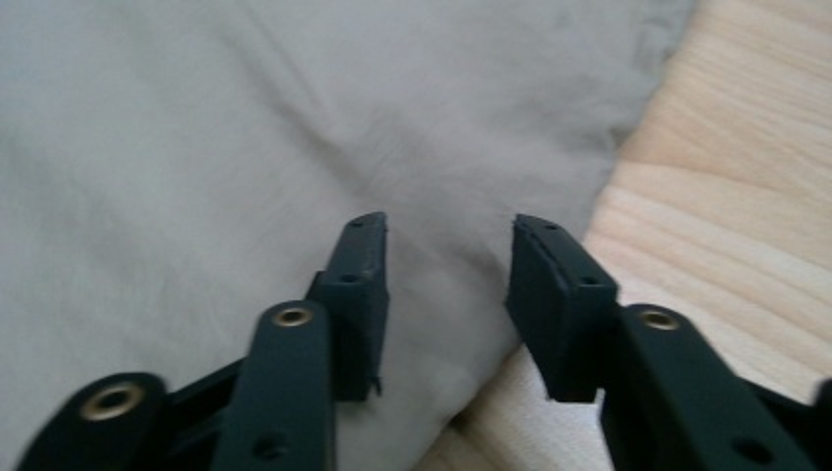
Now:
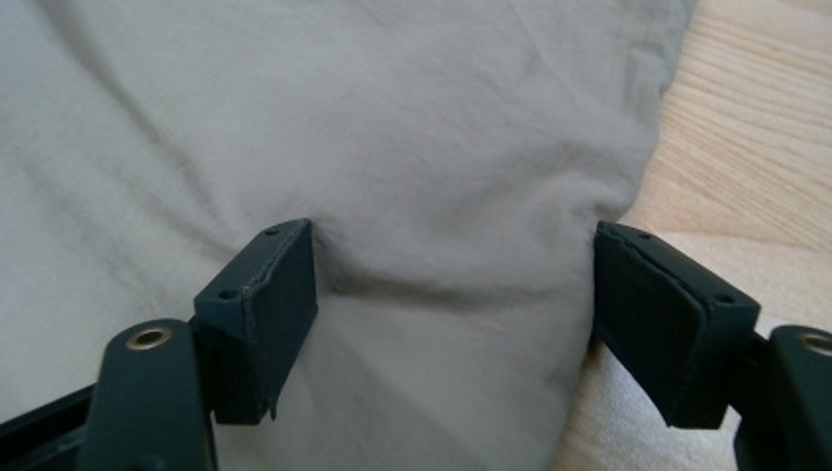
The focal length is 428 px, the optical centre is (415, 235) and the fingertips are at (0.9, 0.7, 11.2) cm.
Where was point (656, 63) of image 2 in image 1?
[663, 35]
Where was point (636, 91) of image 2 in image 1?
[645, 51]
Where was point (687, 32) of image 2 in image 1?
[693, 24]
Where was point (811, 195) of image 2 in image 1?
[783, 153]
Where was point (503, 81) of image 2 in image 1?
[539, 28]
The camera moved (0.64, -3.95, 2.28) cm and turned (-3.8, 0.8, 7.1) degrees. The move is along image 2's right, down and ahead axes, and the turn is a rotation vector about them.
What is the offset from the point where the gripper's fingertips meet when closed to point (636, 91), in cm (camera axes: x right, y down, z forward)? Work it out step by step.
Same point in image 1: (645, 51)
Lens distortion: small
Without the rotation = (645, 51) rotated by (3.8, -0.8, -7.1) degrees = (618, -10)
Shift in y = -10 - 91 = -101 px
Pixels from centre = -10 - 235 = -245 px
Depth = (focal length · move down - pixels from centre · move ahead) / shift = (428 · (-3.95) - (-245) · 2.28) / (-101) = (-1690.6 - (-558.6)) / (-101) = -1132 / (-101) = 11.2 cm
Right of the camera = (x - centre x) · depth / focal length = (636 - 415) · 11.2 / 428 = 5.8 cm
Down from the camera = (y - centre y) · depth / focal length = (91 - 235) · 11.2 / 428 = -3.8 cm
From the fingertips = (right, down, depth) - fingertips = (5.8, -3.8, 11.2) - (0.9, 0.7, 11.2) = (4.9, -4.5, 0.0) cm
Would closing now pinch that exact spot? no
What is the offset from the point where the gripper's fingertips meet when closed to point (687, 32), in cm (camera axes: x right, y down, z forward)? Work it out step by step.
Same point in image 1: (693, 24)
Lens distortion: small
Without the rotation = (693, 24) rotated by (3.8, -0.8, -7.1) degrees = (664, -44)
Shift in y = -44 - 32 = -76 px
Pixels from centre = -44 - 235 = -279 px
Depth = (focal length · move down - pixels from centre · move ahead) / shift = (428 · (-3.95) - (-279) · 2.28) / (-76) = (-1690.6 - (-636.12)) / (-76) = -1054.48 / (-76) = 13.9 cm
Right of the camera = (x - centre x) · depth / focal length = (687 - 415) · 13.9 / 428 = 8.8 cm
Down from the camera = (y - centre y) · depth / focal length = (32 - 235) · 13.9 / 428 = -6.6 cm
From the fingertips = (right, down, depth) - fingertips = (8.8, -6.6, 13.9) - (0.9, 0.7, 11.2) = (7.9, -7.3, 2.7) cm
Would closing now pinch that exact spot? no
